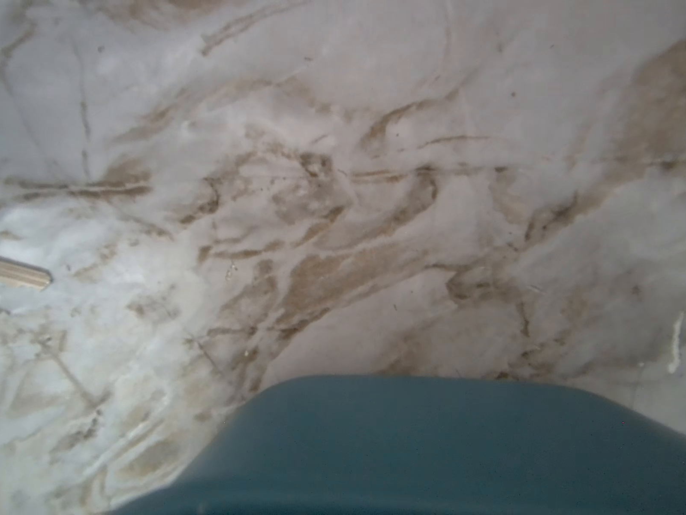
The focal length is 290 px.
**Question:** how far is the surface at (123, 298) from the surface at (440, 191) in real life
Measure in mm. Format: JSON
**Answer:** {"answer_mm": 118}

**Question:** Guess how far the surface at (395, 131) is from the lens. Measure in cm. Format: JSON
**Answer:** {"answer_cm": 9.5}

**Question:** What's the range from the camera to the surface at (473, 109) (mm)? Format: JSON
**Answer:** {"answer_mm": 94}

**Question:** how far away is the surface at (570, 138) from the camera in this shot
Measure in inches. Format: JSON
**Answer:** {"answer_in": 3.7}

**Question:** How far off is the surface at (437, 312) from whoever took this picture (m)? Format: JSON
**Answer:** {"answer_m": 0.098}

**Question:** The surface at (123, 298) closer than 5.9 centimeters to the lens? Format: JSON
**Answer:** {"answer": false}

